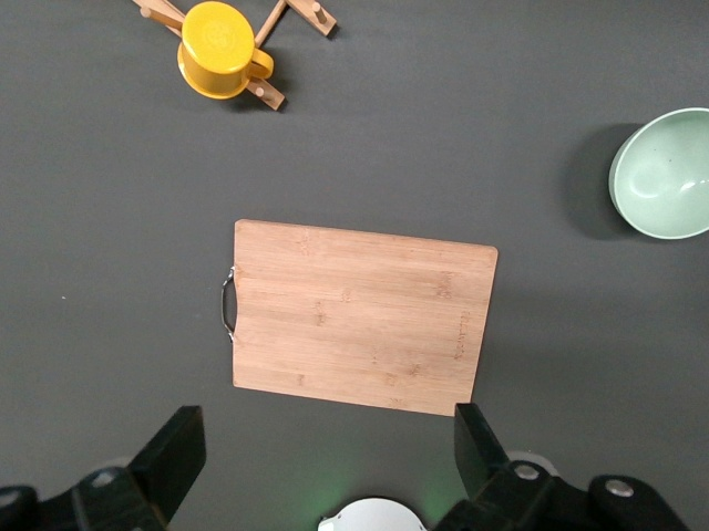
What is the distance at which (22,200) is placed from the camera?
574mm

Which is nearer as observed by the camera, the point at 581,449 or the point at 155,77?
the point at 155,77

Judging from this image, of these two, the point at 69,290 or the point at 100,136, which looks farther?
the point at 69,290

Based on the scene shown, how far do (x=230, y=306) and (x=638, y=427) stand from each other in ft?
1.899

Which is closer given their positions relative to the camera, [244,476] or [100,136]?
[100,136]

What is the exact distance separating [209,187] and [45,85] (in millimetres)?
237

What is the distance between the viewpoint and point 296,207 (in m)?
0.543

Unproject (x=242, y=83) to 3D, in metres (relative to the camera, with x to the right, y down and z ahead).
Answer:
(-0.125, -0.202, 0.461)

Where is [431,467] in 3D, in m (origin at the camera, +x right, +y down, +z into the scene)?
(0.108, 0.289, 0.625)

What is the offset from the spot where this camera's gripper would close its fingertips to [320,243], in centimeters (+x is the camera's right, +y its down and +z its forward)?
(-3.6, -9.5, 37.6)

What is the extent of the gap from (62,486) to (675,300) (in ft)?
3.114

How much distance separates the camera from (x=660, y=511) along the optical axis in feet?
0.295

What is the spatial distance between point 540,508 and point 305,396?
1.759ft

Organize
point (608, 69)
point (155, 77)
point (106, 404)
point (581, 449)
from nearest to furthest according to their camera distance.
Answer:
point (608, 69) < point (155, 77) < point (581, 449) < point (106, 404)

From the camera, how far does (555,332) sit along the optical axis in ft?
1.820

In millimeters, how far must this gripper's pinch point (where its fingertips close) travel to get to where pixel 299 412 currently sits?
483

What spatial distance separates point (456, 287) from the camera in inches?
21.15

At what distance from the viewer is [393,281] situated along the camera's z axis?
21.38 inches

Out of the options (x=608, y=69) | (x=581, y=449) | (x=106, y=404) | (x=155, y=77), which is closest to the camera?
(x=608, y=69)

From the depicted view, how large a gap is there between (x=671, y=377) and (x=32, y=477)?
974mm

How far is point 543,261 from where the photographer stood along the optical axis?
533 millimetres

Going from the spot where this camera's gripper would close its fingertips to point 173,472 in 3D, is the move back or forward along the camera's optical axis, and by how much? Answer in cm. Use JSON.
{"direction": "back", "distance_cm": 3.8}

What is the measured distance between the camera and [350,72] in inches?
19.58

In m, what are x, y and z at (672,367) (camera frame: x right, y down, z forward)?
(0.410, 0.127, 0.553)

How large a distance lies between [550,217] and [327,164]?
278 mm

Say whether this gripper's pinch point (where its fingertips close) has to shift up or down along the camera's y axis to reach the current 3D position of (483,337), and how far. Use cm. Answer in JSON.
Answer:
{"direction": "down", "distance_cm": 2.7}

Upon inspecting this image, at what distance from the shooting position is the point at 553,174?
506mm
